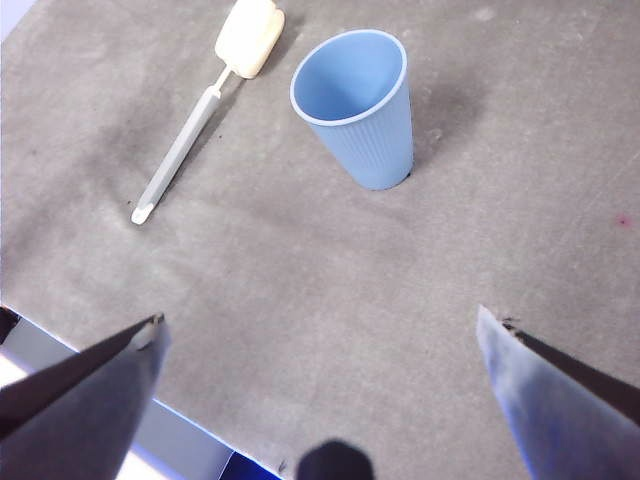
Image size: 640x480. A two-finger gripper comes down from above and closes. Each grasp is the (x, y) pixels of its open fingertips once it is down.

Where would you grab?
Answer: [[301, 124], [419, 91]]

